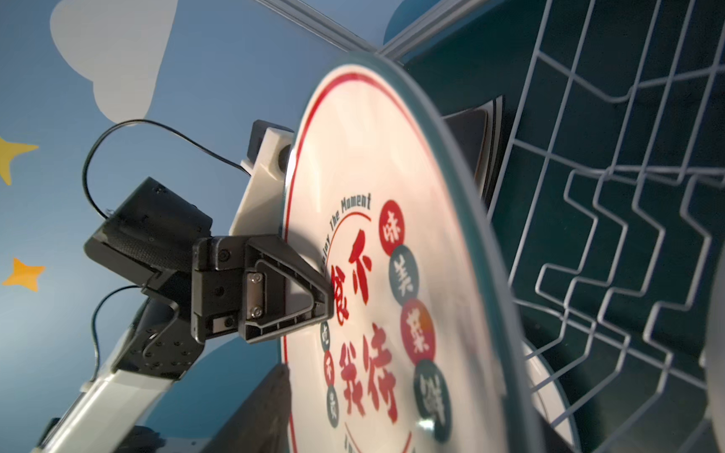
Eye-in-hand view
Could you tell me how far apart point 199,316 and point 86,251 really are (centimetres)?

Estimated: 12.9 cm.

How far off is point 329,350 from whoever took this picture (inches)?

Looks like 6.1 in.

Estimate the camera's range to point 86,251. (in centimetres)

About 23.5 cm from the camera.

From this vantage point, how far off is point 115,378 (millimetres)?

Roughly 291 mm from the viewpoint.

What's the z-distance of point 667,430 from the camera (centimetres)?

Close to 21.5 cm.

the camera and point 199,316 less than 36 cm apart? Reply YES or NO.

YES.

